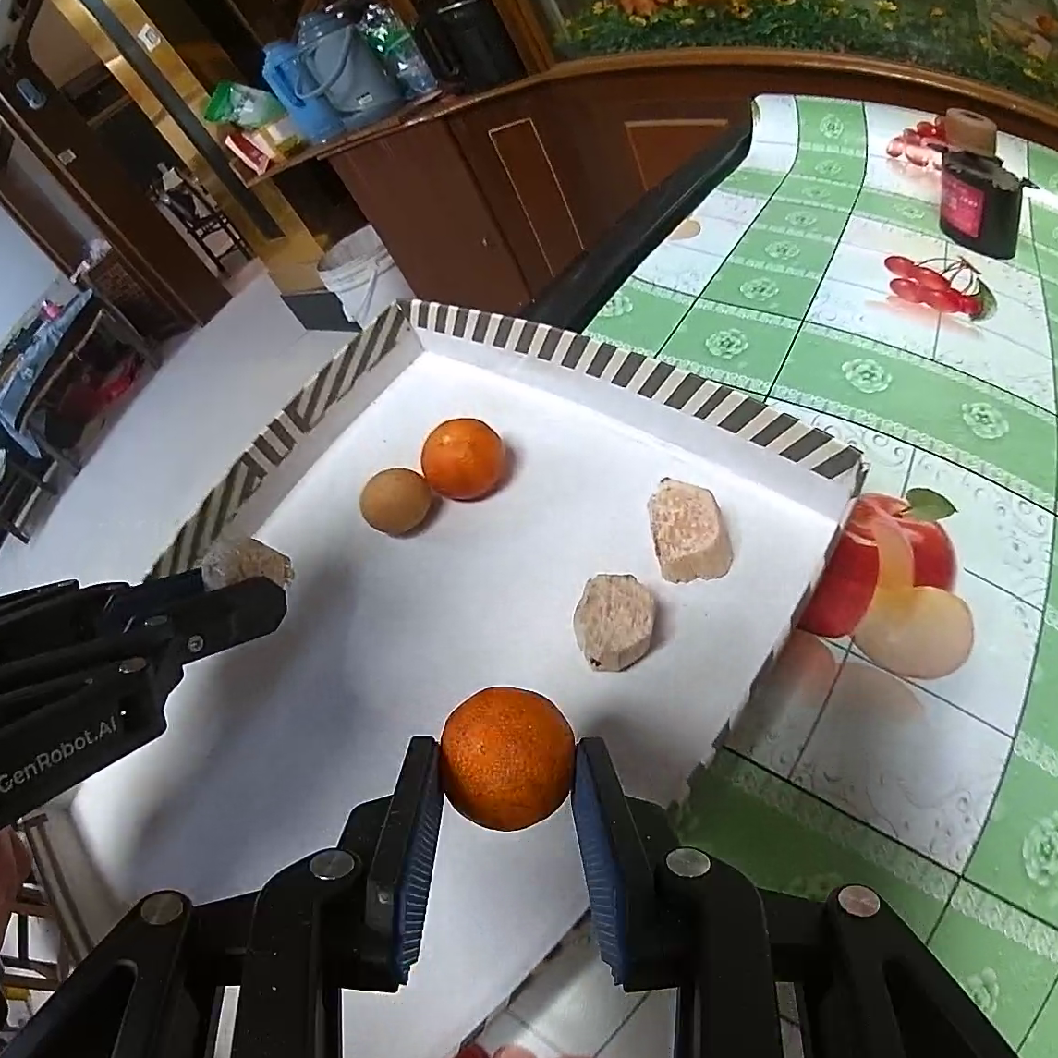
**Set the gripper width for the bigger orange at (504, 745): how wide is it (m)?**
0.027 meters wide.

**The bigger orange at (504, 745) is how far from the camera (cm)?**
Approximately 11.2 centimeters.

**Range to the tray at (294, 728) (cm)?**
About 21.0 centimeters from the camera.

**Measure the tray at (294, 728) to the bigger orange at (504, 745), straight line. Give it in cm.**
I get 12.8 centimeters.

